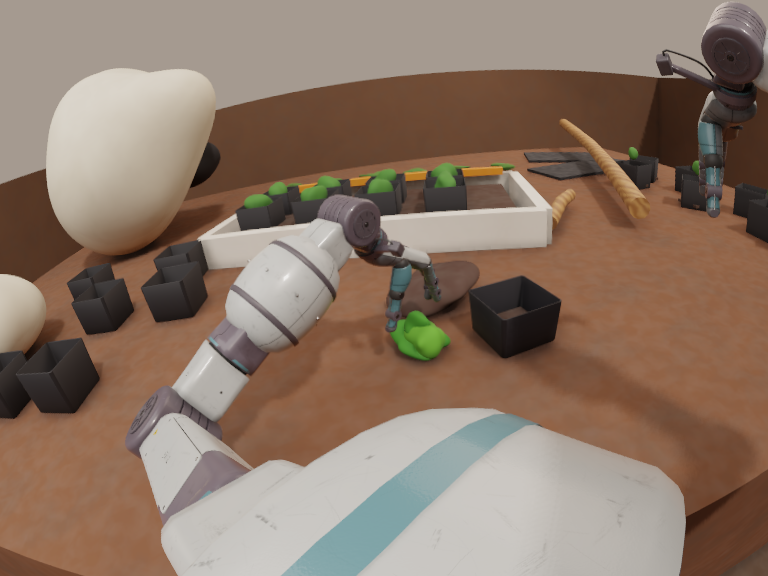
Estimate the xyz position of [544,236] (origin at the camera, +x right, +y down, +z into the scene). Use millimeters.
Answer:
(540, -173, 1260)

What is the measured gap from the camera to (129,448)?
0.427m

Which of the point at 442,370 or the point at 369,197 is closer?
the point at 442,370

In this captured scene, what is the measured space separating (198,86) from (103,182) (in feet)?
2.165

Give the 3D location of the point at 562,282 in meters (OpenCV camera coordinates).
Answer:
(0.498, -0.015, 1.038)

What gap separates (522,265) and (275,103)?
353.9 cm

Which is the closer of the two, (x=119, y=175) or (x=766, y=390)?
(x=766, y=390)

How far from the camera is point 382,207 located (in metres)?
1.473

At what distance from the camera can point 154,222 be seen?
72.12 inches

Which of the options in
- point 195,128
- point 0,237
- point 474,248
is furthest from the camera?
point 0,237

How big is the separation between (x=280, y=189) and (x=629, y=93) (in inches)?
175.95

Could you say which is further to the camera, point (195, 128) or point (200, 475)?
point (195, 128)

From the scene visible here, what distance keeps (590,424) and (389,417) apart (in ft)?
1.151

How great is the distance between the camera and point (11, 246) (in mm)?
2860

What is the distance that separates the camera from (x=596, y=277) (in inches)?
40.74

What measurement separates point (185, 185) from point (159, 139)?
1.116 ft

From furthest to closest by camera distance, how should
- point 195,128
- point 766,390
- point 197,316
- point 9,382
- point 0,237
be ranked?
point 0,237 > point 195,128 > point 197,316 > point 9,382 > point 766,390

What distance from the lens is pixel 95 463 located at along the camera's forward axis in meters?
0.600

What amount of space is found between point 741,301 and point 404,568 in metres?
1.217

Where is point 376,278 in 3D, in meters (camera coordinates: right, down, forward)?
(-0.023, -0.029, 1.221)

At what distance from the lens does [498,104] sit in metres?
3.885

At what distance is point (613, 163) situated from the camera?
5.703ft

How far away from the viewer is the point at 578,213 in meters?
1.569
